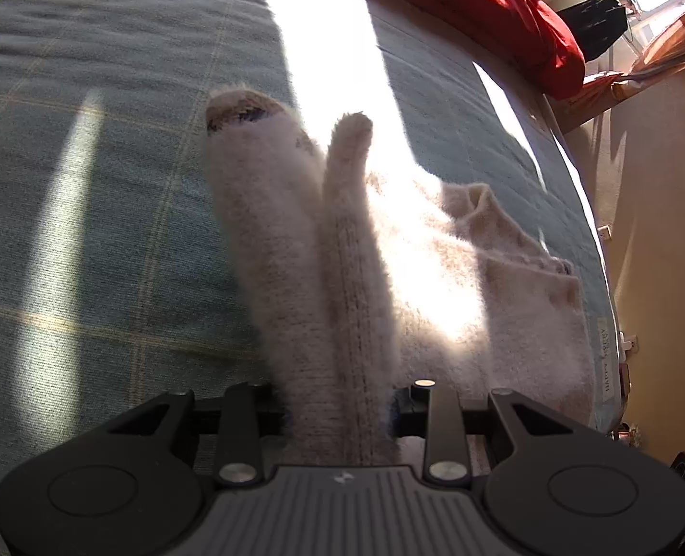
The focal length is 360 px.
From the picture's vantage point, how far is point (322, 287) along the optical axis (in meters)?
0.107

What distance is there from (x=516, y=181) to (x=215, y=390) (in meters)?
0.491

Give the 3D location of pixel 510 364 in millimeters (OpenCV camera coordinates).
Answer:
(144, 74, 276)

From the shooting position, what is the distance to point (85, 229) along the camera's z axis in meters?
0.172

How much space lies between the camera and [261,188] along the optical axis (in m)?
0.107

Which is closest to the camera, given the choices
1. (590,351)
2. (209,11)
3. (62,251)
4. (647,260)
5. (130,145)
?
(62,251)

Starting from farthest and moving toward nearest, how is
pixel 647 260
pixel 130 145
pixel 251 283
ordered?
pixel 647 260 > pixel 130 145 > pixel 251 283

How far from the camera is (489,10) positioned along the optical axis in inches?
22.88

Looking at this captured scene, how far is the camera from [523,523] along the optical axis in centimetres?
4.3

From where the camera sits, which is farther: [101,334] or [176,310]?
[176,310]

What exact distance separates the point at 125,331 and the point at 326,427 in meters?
0.137

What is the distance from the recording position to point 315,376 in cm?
10.0

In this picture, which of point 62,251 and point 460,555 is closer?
point 460,555

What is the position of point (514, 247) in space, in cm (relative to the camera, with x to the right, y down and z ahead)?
(20.1, -3.6, 38.3)

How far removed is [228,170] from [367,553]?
10.8cm

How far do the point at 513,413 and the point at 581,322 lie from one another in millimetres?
404

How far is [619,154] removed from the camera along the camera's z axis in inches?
55.22

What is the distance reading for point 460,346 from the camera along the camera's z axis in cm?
24.9

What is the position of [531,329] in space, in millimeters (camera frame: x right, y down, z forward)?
(187, 50, 315)

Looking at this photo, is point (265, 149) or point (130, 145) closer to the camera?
point (265, 149)

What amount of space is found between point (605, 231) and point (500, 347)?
175.3 cm

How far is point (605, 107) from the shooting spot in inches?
57.52

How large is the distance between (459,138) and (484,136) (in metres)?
0.077
